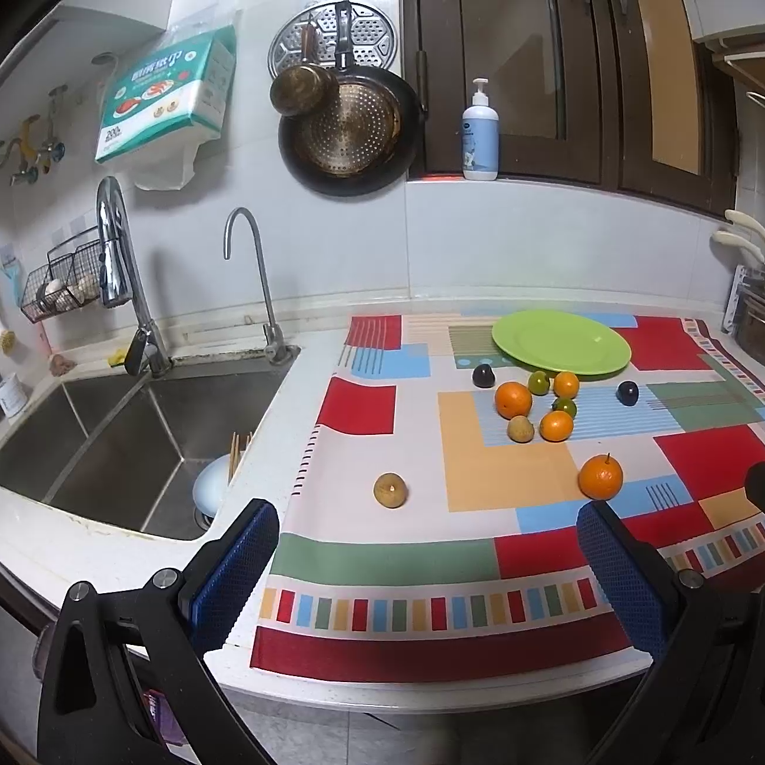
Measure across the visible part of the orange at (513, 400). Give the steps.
Actual span ≈ 4.0 cm
Edge pixels: (495, 400), (532, 400)
Span in pixels = 532 - 495 = 37 px
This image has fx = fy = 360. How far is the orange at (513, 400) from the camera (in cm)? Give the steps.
Depth = focal length * actual span / span in pixels = 360 * 4.0 / 37 = 38.9 cm
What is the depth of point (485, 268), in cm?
58.5
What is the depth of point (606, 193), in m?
0.512
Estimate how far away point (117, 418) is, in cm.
45.8
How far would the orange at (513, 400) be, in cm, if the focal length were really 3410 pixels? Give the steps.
Depth = focal length * actual span / span in pixels = 3410 * 4.0 / 37 = 368.6 cm
